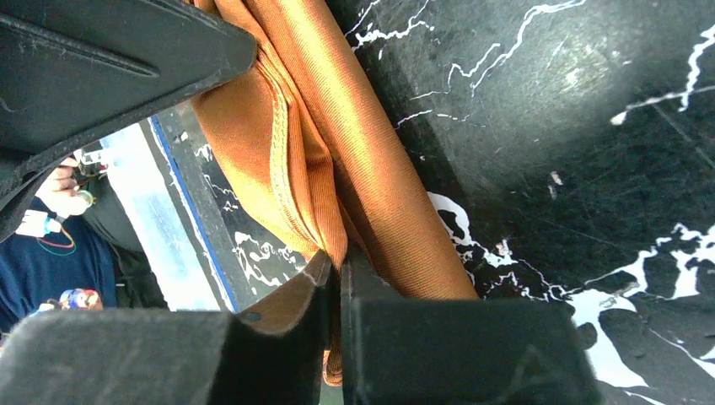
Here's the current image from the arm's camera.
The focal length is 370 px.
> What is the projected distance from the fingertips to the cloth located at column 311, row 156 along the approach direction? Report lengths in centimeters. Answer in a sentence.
Measured along the approach axis, the fingertips are short of the cloth located at column 311, row 156 by 1.1 centimeters.
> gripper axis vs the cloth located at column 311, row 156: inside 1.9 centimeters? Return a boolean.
False
